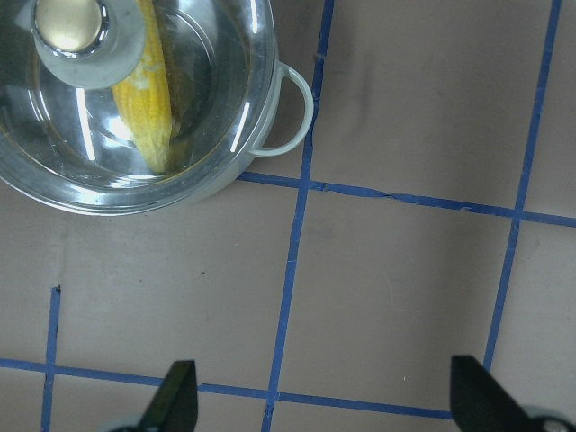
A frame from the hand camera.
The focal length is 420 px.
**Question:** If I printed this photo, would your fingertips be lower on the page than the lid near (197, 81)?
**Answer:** yes

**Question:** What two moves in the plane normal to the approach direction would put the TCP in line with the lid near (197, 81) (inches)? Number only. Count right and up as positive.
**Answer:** [-3.9, 6.2]

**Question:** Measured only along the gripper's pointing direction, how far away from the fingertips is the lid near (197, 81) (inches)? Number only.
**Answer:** 9.9

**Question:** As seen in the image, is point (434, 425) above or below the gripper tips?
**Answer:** below

